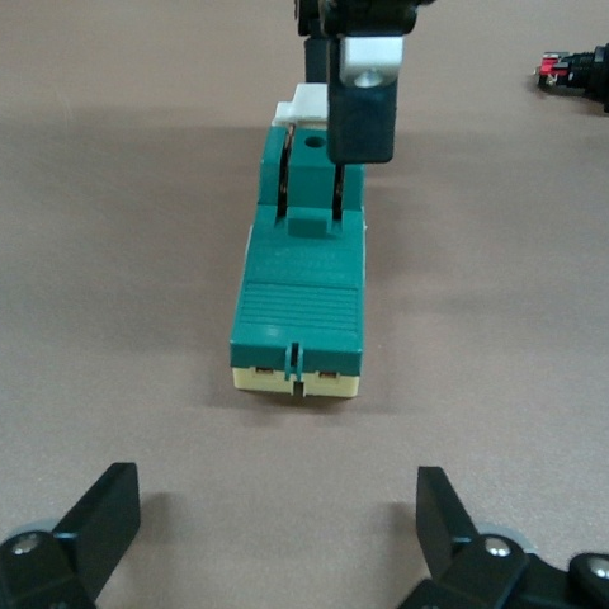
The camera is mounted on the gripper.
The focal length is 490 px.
| the load switch seen at (296, 284) lateral position vs fingertips | 0.6 centimeters to the right |
| fingers to the load switch seen at (296, 284) forward along the approach axis | 1.4 centimeters |
